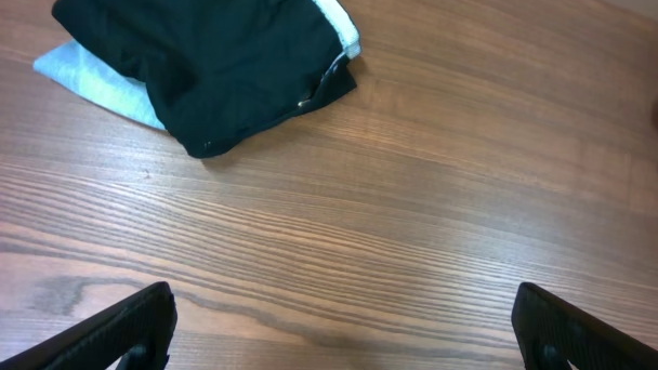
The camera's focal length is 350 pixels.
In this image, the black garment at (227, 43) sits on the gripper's left.
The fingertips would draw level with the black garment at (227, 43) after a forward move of 35 cm.
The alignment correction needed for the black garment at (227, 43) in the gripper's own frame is 13 cm left and 3 cm up.
